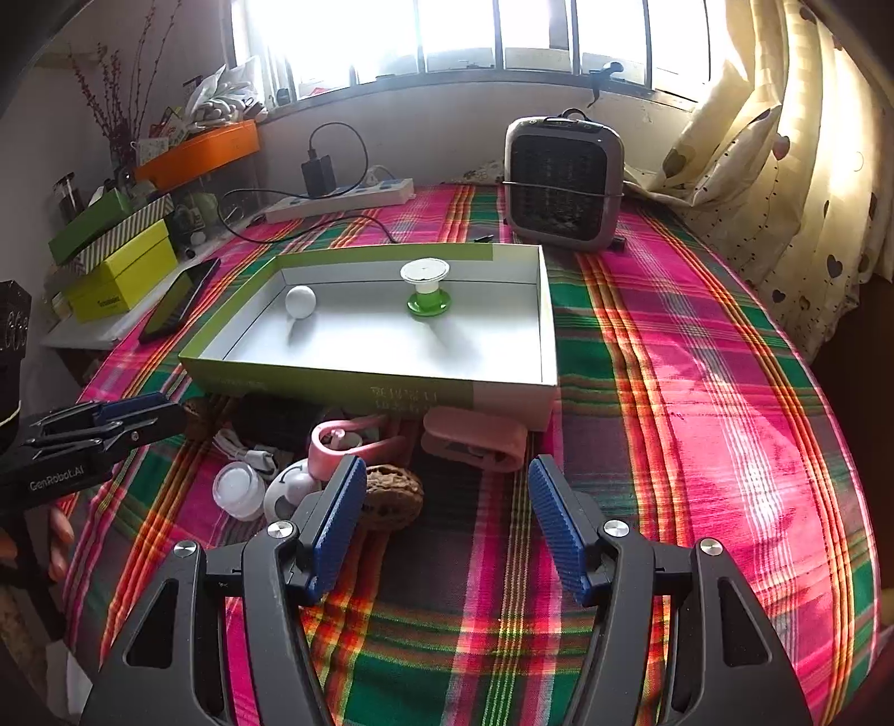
(1) If the white round gadget at (299, 298) and the pink clip at (489, 442) were both pushed rightward across the camera's view, which of the pink clip at (489, 442) or the white round gadget at (299, 298) would be in the lead?
Solution: the pink clip
(2) If you packed items into a bag while scanning the picture left to right, would the pink clip at (489, 442) go in after the white round gadget at (299, 298)?
Solution: yes
